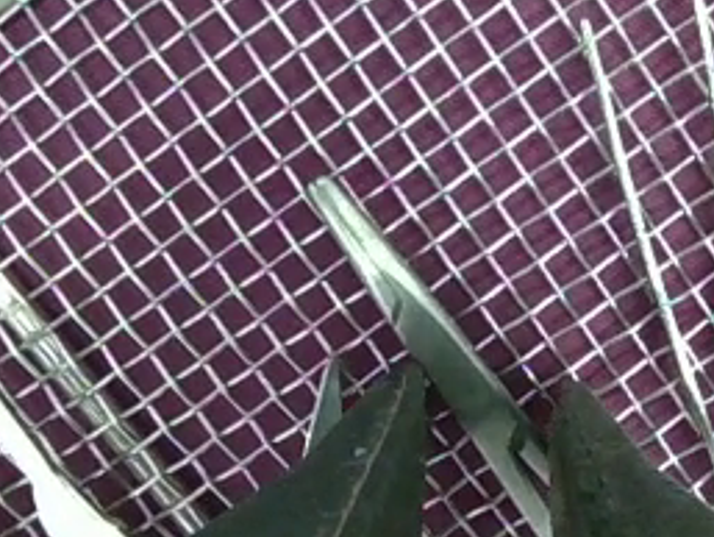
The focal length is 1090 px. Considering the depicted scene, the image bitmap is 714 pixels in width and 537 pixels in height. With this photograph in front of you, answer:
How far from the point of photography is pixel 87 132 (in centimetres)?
14.6

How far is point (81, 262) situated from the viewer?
15.0cm

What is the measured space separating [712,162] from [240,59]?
0.063m

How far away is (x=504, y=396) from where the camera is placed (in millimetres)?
149

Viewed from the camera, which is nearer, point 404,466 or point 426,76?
point 404,466

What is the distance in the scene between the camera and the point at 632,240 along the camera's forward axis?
143 millimetres

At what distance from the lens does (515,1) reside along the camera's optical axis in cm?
13.7

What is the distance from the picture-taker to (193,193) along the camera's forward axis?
14.7 cm

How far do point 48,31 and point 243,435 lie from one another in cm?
5.9

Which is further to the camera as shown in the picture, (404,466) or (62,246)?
(62,246)

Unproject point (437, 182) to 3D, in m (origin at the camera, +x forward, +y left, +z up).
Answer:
(0.143, -0.011, 0.011)

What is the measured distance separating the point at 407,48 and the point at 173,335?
0.050 meters

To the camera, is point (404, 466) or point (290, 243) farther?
point (290, 243)

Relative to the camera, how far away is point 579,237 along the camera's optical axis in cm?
14.4

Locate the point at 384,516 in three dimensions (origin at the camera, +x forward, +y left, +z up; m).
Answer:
(0.096, -0.003, -0.022)

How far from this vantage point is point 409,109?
142mm

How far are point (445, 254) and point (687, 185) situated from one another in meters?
0.034

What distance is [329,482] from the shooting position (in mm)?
103

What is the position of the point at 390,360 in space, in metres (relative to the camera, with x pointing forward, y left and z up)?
(0.151, -0.005, -0.013)

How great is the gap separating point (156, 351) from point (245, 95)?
3.7cm

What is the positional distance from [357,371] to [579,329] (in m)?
0.031
